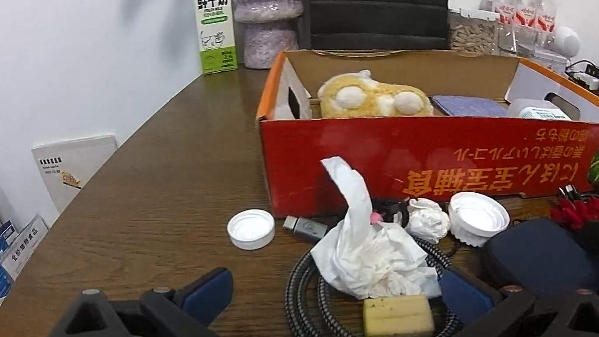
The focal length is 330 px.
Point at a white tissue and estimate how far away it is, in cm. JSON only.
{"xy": [366, 260], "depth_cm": 15.3}
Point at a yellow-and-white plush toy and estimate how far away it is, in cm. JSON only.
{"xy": [346, 95], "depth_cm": 27.5}
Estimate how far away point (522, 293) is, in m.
0.09
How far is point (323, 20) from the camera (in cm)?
53.8
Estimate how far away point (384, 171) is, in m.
0.20
